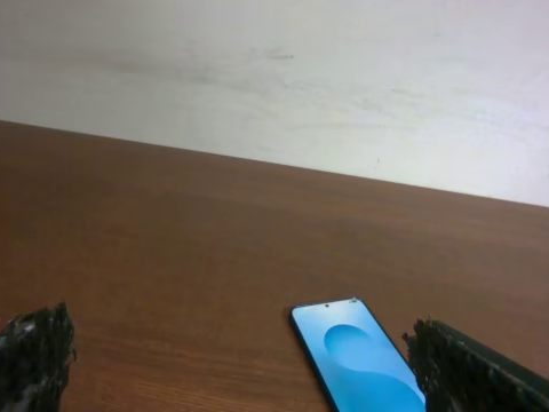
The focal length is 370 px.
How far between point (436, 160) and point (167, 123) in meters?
0.436

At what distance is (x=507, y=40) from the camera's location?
1.714 ft

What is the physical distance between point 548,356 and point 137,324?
36.0cm

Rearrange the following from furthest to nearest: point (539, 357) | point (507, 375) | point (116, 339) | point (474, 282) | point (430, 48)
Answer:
point (430, 48), point (474, 282), point (539, 357), point (116, 339), point (507, 375)

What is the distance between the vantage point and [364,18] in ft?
1.698

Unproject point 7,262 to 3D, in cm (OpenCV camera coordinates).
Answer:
(-25.4, 5.4, 33.3)

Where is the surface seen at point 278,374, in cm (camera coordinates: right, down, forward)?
(0.3, 12.8, 28.1)

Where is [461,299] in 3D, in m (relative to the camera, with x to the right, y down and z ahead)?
(0.192, 0.096, 0.394)

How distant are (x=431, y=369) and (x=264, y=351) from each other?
221mm

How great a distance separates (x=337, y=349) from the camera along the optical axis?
0.303 meters

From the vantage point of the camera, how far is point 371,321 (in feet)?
1.093

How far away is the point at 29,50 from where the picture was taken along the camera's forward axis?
0.555 meters

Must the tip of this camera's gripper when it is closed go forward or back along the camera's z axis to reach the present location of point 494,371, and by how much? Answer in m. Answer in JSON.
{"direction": "back", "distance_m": 0.020}

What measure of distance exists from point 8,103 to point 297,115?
0.490 meters

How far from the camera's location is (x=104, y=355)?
27.0 cm

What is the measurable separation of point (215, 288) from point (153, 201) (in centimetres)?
17.3

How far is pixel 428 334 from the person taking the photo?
0.319 feet

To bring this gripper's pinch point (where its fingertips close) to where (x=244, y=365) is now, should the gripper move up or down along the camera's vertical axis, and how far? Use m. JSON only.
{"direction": "down", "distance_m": 0.088}

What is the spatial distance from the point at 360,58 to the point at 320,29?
71 millimetres

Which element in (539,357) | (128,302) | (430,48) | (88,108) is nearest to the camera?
(128,302)

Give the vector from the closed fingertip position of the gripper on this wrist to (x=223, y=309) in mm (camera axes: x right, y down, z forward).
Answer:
(-38, 58, 234)

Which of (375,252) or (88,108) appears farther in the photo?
(88,108)

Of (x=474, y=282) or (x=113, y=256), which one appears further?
(x=474, y=282)

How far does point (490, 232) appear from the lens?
529mm

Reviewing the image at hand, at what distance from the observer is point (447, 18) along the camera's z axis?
0.513 meters

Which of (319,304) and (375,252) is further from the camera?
(375,252)

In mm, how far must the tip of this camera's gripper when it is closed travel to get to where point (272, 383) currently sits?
204
